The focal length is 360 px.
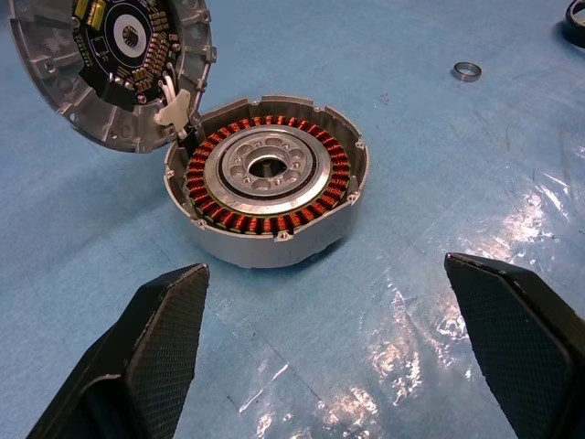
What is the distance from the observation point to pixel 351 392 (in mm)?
144

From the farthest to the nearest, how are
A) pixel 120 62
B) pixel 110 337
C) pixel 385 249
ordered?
pixel 385 249
pixel 120 62
pixel 110 337

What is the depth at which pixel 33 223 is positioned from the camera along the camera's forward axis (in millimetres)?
185

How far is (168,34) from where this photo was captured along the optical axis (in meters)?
0.161

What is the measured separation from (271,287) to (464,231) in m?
0.105

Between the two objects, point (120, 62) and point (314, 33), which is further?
point (314, 33)

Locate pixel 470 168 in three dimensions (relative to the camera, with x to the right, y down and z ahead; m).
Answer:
(0.104, -0.032, 0.211)

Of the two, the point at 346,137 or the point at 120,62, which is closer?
the point at 120,62

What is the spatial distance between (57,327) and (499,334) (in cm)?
17.1

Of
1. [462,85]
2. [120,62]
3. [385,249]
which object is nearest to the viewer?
[120,62]

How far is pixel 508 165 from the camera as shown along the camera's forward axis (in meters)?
0.212

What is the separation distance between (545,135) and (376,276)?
6.19 inches

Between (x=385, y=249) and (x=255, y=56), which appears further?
(x=255, y=56)

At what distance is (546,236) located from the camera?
0.614 feet

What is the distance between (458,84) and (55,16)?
0.241m

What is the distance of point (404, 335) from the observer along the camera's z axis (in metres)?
0.157

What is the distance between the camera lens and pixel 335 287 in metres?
0.168

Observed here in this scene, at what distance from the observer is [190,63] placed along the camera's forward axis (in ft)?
0.565

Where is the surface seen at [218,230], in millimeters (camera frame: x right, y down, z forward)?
(-32, 3, 151)

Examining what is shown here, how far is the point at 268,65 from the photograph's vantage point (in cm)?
26.3

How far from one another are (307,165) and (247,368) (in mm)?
95

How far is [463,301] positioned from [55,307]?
0.169 meters

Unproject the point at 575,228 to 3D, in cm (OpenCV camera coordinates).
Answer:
(15.1, 0.3, 19.0)
